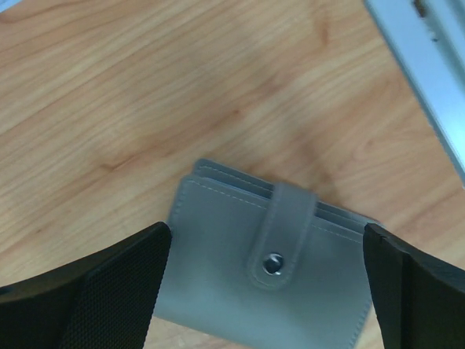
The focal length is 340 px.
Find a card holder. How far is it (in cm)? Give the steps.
Pixel: (265, 284)
Edges: (242, 344), (294, 185)
Span in the image = sqrt((294 - 242)^2 + (344 - 185)^2) = 167 px
Real span ≈ 8.1 cm
Distance from the camera = focal length * real span / span in the image = 340 * 8.1 / 167 = 16.5 cm
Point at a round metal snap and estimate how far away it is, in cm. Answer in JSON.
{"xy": [272, 265], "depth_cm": 15.6}
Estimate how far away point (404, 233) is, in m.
0.181
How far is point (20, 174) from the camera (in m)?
0.168
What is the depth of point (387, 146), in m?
0.177
